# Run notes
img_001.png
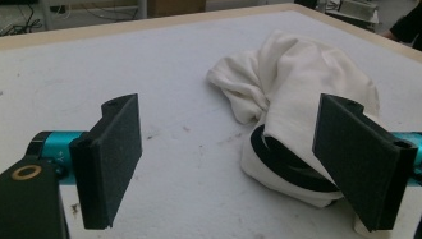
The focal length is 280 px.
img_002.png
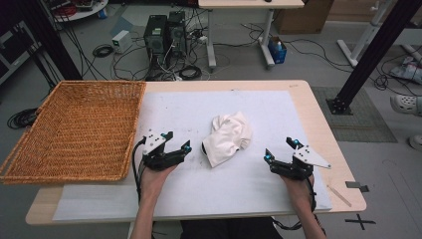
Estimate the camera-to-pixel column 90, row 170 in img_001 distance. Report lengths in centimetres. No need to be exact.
7
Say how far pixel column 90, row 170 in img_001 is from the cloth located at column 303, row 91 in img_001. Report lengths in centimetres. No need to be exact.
17
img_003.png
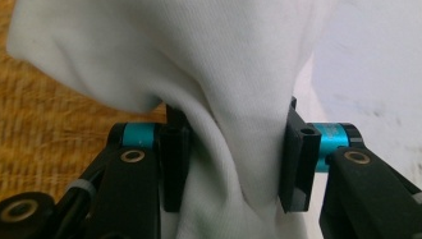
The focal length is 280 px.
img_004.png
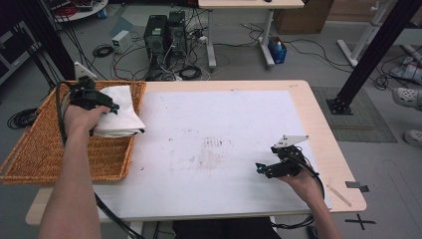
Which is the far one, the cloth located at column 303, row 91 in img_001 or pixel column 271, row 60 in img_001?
pixel column 271, row 60 in img_001
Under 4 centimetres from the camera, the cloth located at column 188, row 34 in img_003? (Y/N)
N.
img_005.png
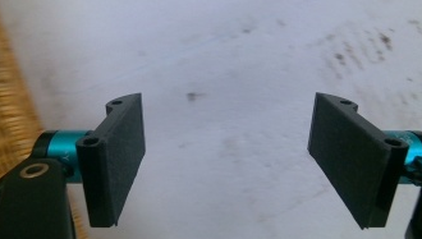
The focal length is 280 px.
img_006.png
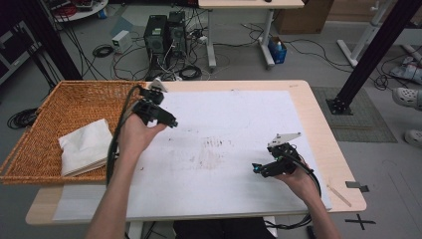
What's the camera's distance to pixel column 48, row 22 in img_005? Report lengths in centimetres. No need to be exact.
24
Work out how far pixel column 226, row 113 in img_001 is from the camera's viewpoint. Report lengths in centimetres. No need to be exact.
26
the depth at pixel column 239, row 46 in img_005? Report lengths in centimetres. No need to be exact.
24
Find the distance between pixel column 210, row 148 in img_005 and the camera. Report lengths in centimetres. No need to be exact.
24
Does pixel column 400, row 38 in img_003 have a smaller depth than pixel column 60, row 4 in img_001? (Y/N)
Y.
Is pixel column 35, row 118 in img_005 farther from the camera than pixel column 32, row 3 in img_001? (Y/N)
N.
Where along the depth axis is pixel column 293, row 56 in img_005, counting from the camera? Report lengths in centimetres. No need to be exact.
25
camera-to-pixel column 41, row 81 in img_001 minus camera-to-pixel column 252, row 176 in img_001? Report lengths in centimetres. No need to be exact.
6
